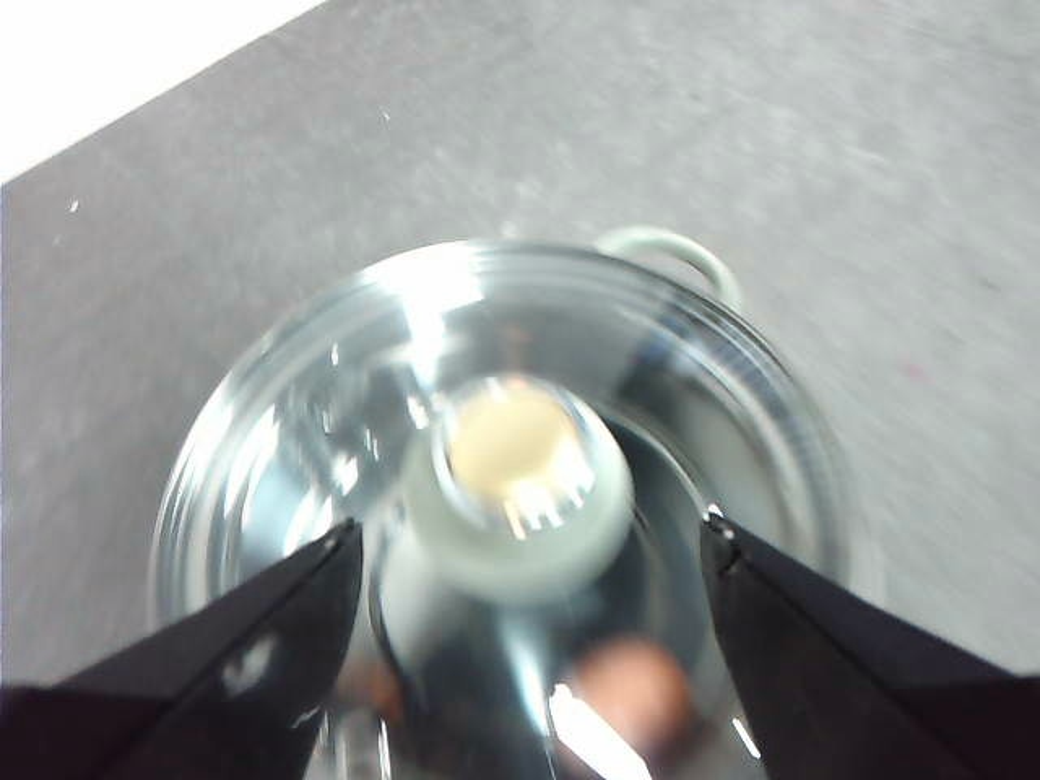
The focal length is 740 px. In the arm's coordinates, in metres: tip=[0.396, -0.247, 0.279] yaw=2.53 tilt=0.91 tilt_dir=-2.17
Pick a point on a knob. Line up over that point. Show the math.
Knob: at (517, 478)
Where the gripper would land: (547, 716)
Offset right in the image ≈ -0.006 m
Offset up in the image ≈ 0.041 m
Image right, in the arm's axes = (cos(yaw), sin(yaw)) = (cos(2.53), sin(2.53)) = (-0.819, 0.574)
Image up, in the arm's axes = (-sin(yaw), cos(yaw)) = (-0.574, -0.819)
Move = offset right × image right + offset up × image up = -0.006 × (-0.819, 0.574) + 0.041 × (-0.574, -0.819) = (-0.019, -0.037) m
Target = tip + move = (0.396, -0.247) + (-0.019, -0.037) = (0.377, -0.284) m
Distance to move = √((-0.019)² + (-0.037)²) = 0.042 m
Lined up before moving (within 0.02 m)? 0.042 ≥ 0.02, so no
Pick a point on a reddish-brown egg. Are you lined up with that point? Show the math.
Reddish-brown egg: at (626, 673)
Where the gripper would land: (547, 716)
Offset right in the image ≈ 0.033 m
Offset up in the image ≈ 0.014 m
Image right, in the arm's axes = (cos(yaw), sin(yaw)) = (cos(2.53), sin(2.53)) = (-0.819, 0.574)
Image up, in the arm's axes = (-sin(yaw), cos(yaw)) = (-0.574, -0.819)
Move = offset right × image right + offset up × image up = 0.033 × (-0.819, 0.574) + 0.014 × (-0.574, -0.819) = (-0.035, 0.007) m
Target = tip + move = (0.396, -0.247) + (-0.035, 0.007) = (0.361, -0.240) m
Distance to move = √((-0.035)² + 0.007²) = 0.036 m
Lined up (within 0.02 m)? 0.036 ≥ 0.02, so no
